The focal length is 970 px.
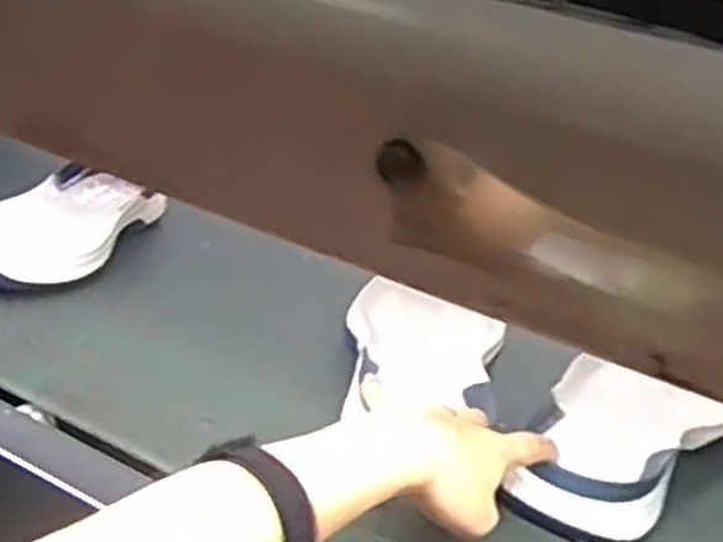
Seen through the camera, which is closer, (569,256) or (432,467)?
(569,256)

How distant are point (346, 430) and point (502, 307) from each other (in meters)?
0.233

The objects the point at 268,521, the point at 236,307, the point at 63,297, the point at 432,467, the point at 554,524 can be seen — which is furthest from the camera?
the point at 236,307

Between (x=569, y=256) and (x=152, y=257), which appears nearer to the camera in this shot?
(x=569, y=256)

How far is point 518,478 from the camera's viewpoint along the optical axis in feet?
1.984

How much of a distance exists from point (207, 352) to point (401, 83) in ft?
1.868

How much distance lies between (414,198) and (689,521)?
0.511m

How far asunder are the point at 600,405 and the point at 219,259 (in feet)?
1.231

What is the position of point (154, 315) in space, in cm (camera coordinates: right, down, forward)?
(-17.5, 3.7, 80.4)

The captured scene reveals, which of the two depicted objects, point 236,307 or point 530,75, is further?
point 236,307

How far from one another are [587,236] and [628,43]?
0.054 m

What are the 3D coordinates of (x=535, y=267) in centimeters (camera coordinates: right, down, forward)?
(4.5, -0.1, 26.0)

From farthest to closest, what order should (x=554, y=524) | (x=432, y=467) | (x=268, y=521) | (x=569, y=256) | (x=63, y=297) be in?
(x=63, y=297) > (x=554, y=524) > (x=432, y=467) > (x=268, y=521) > (x=569, y=256)

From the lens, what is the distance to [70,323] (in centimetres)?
73.8

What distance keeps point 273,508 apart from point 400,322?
1.273 ft

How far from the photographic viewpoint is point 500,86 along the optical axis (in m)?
0.270

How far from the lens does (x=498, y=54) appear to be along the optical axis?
10.57 inches

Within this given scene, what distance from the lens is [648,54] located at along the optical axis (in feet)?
0.888

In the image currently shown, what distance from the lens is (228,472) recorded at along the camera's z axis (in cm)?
40.7

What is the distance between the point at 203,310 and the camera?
0.847 metres

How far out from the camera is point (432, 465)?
47.8cm

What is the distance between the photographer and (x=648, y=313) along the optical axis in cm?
25.6

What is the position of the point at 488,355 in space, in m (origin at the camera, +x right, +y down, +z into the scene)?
(0.099, 0.067, 0.781)
